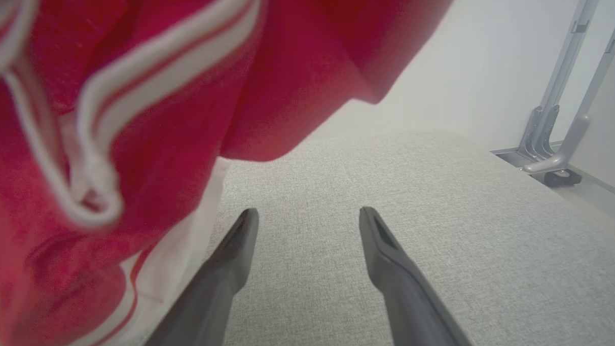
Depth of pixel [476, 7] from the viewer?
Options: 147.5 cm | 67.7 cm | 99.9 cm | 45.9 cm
67.7 cm
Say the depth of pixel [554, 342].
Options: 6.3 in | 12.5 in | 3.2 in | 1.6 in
6.3 in
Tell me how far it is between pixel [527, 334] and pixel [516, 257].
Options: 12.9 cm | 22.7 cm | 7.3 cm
7.3 cm
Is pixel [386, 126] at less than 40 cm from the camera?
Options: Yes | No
No
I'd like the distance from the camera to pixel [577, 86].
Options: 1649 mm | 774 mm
774 mm
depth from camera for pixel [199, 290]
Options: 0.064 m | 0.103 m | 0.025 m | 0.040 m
0.064 m
